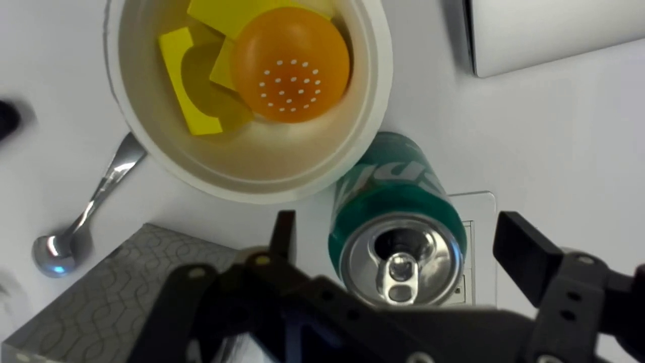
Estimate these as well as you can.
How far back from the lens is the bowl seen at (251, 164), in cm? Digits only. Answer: 23.1
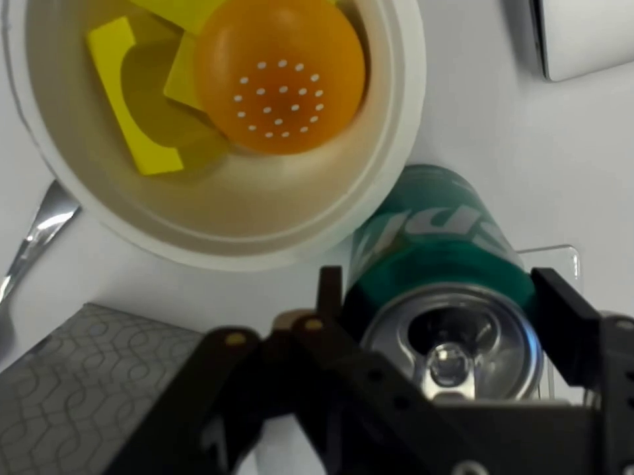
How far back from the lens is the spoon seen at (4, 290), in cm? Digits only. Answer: 28.7
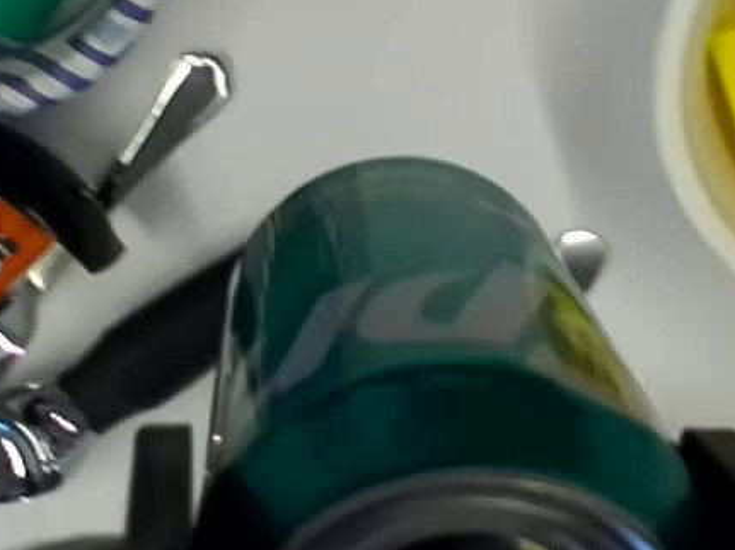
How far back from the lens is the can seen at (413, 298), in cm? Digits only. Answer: 16.4
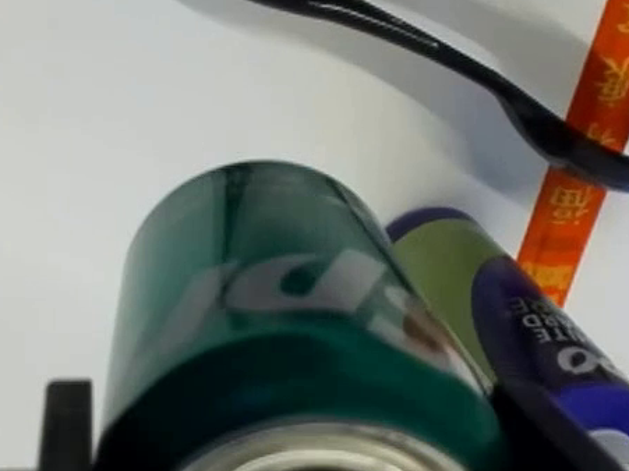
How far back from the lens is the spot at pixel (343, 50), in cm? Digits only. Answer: 41.7
